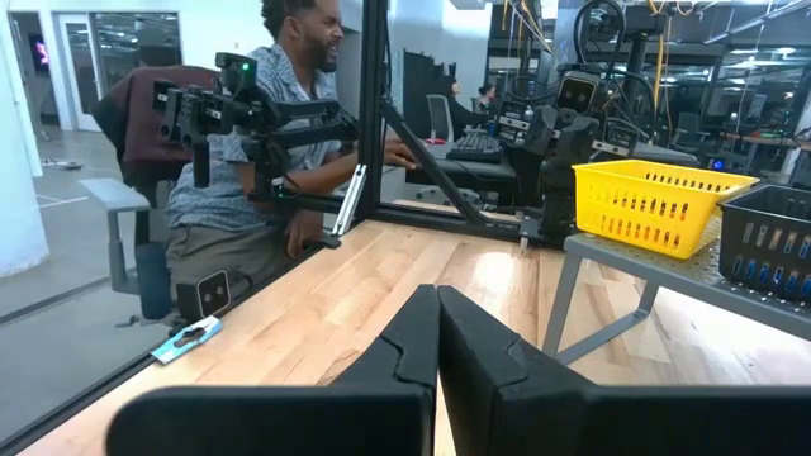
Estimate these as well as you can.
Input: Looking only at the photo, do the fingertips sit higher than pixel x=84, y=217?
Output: no
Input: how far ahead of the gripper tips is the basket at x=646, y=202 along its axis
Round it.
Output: roughly 9 in
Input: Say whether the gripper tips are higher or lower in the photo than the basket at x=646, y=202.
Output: lower
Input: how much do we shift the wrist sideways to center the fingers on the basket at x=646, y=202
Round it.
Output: right 7 in
